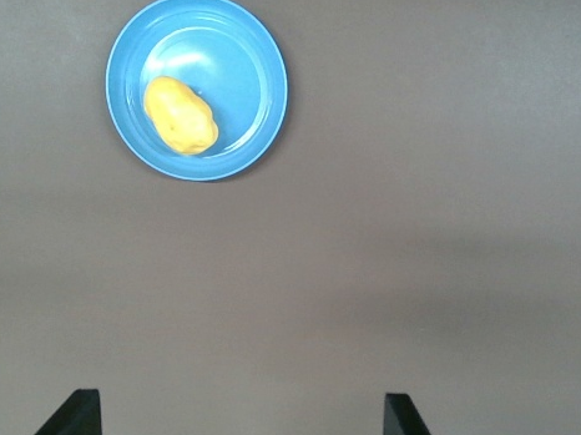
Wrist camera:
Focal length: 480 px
<question>Along the image's horizontal axis, which side of the jaws does the potato fall on? Return JSON.</question>
<answer>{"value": "left"}</answer>
<question>The spot occupied by the potato at (181,115) is where the plate at (247,70) needs to end up; what move in the camera's left/right, up/down and forward/back directions gets it there? Give it in inches. A rough figure will do. Count right and down and forward as positive. Return JSON.</question>
<answer>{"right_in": -3, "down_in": 2, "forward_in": -1}</answer>
